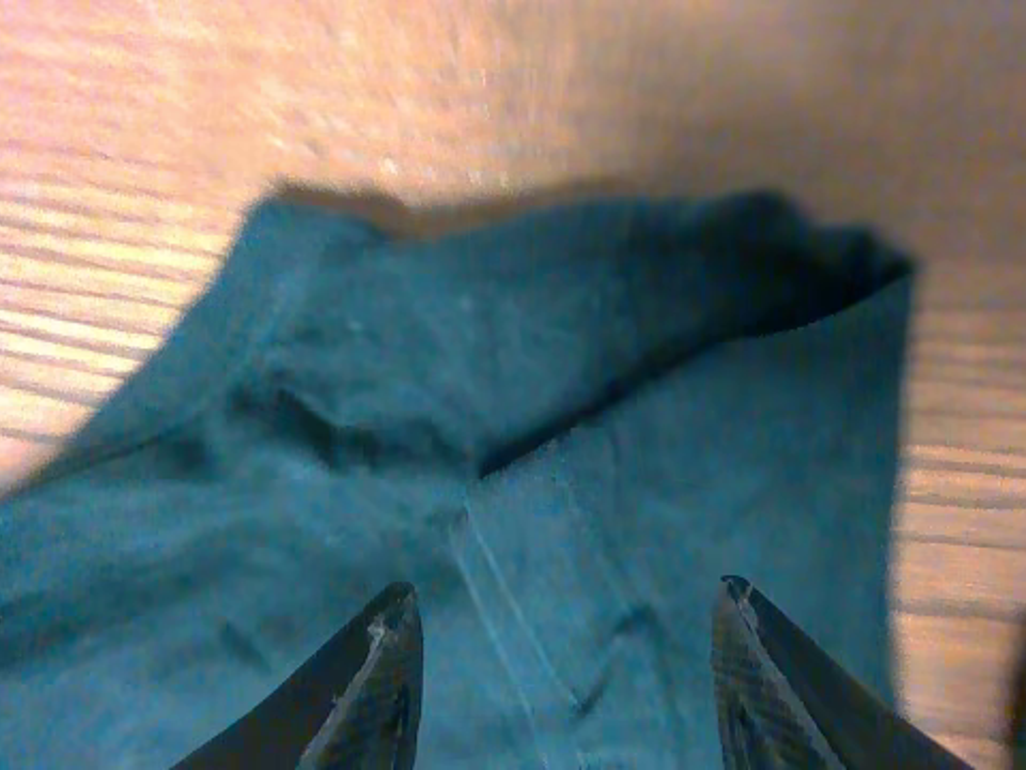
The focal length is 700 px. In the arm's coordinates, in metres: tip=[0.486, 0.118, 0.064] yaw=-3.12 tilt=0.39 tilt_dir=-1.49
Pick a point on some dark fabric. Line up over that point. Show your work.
Dark fabric: at (541, 416)
Where the gripper would land: (571, 513)
Error right in the picture: about -0.008 m
Error up in the picture: about 0.023 m
Picture right, in the arm's axes = (cos(yaw), sin(yaw)) = (cos(-3.12), sin(-3.12)) = (-1.000, -0.022)
Picture up, in the arm's axes = (-sin(yaw), cos(yaw)) = (0.022, -1.000)
Move = error right * picture right + error up * picture up = -0.008 * (-1.000, -0.022) + 0.023 * (0.022, -1.000) = (0.009, -0.023) m
Target = tip + move = (0.486, 0.118) + (0.009, -0.023) = (0.495, 0.095) m
Length of the move = sqrt(0.009^2 + (-0.023)^2) = 0.025 m
Already lined up (within 0.02 m)? 0.025 >= 0.02, so no
